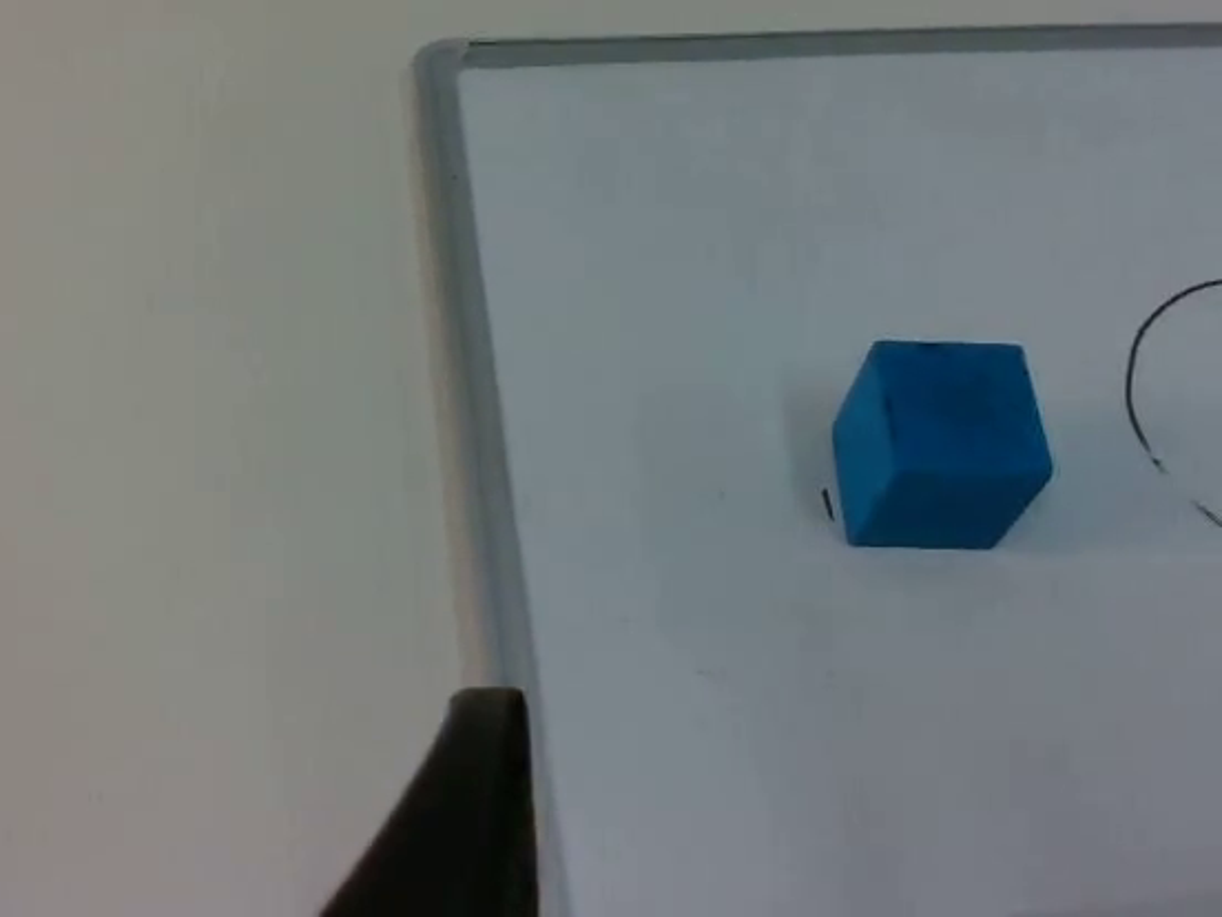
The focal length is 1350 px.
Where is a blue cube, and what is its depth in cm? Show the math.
Location: (939, 435)
Edges: (833, 445), (1046, 445)
Span in pixels = 1046 − 833 = 213 px
Actual span ≈ 6.9 cm
Depth = focal length × actual span ÷ span in pixels = 1350 × 6.9 ÷ 213 = 43.7 cm
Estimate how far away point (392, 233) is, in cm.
51.4
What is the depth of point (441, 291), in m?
0.50
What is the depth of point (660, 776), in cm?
39.7
